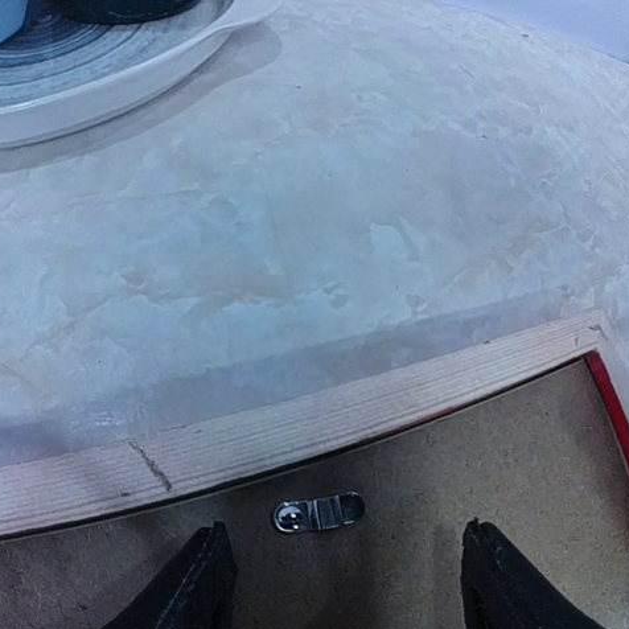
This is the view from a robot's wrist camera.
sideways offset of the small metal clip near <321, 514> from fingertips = left by 6 mm
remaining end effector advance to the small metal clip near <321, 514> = 17 mm
